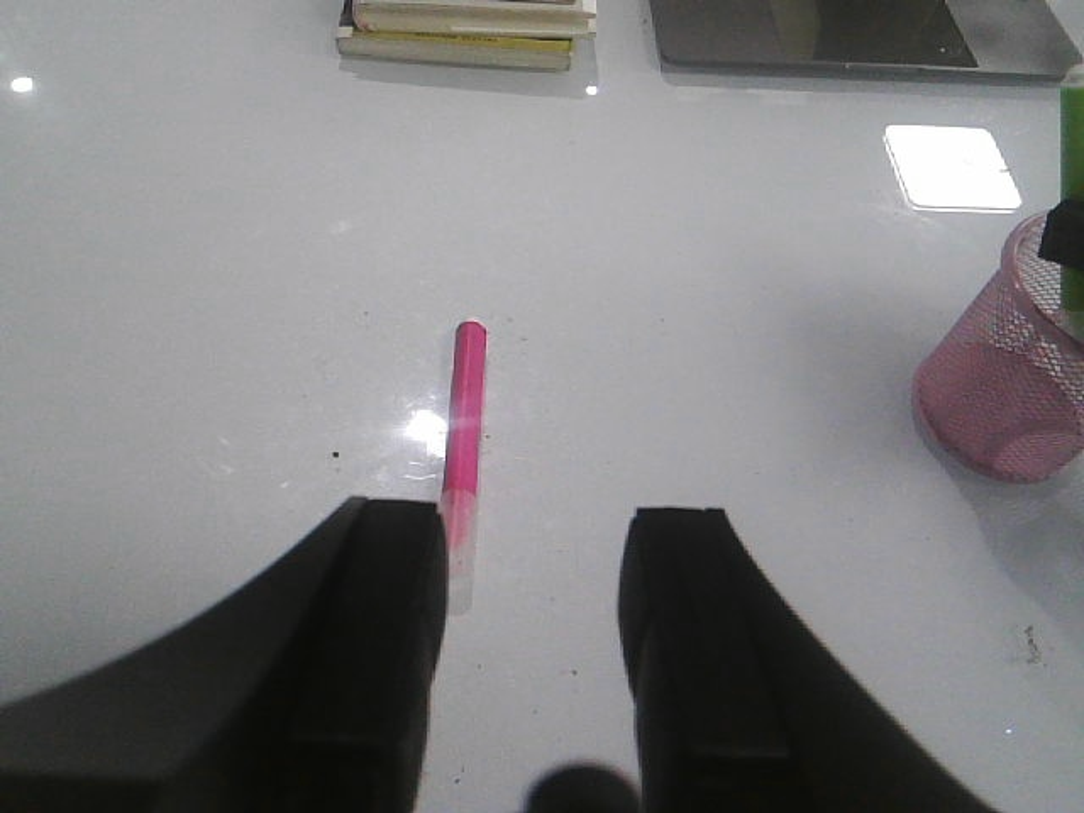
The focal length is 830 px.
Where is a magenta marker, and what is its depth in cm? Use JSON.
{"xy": [468, 371], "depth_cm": 39.5}
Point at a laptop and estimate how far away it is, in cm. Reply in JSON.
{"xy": [939, 38], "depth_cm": 59.0}
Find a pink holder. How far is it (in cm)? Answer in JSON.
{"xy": [1000, 390], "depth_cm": 36.0}
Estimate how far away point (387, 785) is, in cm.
7.7
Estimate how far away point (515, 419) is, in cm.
39.6
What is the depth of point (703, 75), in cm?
56.2
